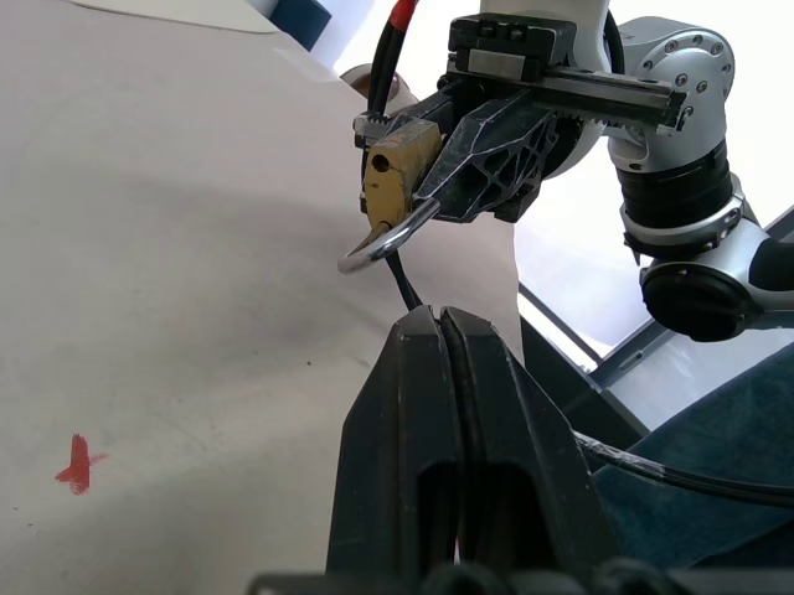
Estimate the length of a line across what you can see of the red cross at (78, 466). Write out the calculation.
True span ≈ 1.1 cm
Opposite edges: (69, 485), (89, 447)
Apparent span = sqrt((89 - 69)^2 + (485 - 447)^2) = 43 px
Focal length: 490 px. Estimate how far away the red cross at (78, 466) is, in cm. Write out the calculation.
Depth = focal length * true span / apparent span = 490 * 1.1 / 43 = 12.5 cm
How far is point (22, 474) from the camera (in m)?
0.119
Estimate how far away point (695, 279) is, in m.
0.285
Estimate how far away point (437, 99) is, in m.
0.159
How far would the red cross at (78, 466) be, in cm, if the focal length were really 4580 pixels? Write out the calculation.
Depth = focal length * true span / apparent span = 4580 * 1.1 / 43 = 117.2 cm
